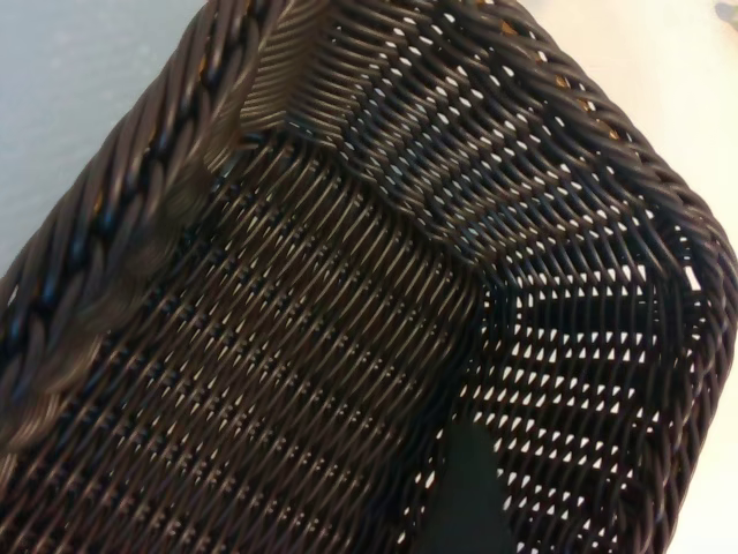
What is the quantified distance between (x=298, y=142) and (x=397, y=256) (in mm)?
72

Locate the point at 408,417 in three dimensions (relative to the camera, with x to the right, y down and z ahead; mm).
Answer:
(15, 75, 288)

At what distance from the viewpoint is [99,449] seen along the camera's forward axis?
0.752 ft

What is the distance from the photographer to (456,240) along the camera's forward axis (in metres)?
0.297

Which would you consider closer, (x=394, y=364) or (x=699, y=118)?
(x=394, y=364)

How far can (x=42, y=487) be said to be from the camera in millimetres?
220

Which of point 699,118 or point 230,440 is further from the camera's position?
point 699,118

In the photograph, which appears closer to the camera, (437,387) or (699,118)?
(437,387)

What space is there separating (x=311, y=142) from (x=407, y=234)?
0.210ft

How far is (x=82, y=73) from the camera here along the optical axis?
24.4 centimetres

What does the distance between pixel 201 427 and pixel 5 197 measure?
116 mm

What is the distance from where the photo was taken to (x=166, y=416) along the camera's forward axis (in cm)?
24.1

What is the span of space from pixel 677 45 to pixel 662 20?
0.067ft

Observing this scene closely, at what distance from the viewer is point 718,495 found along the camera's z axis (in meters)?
0.377

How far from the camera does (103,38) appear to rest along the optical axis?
24.9cm

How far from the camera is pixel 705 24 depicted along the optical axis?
43.4 cm

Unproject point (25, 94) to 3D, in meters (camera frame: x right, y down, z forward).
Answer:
(-0.136, -0.065, 0.234)
